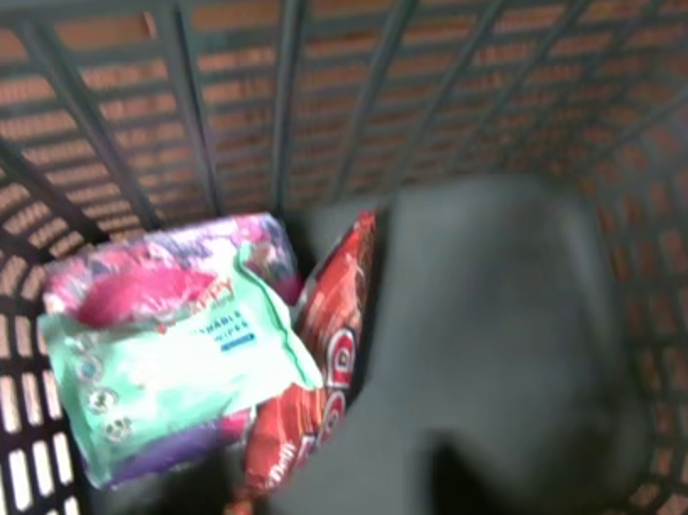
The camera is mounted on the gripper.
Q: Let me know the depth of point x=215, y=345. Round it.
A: 26 cm.
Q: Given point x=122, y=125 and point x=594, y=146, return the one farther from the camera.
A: Point x=594, y=146.
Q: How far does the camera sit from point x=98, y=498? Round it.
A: 31 cm.
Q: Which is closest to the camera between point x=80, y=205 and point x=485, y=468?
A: Point x=80, y=205.
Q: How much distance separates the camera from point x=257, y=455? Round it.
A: 27 cm.
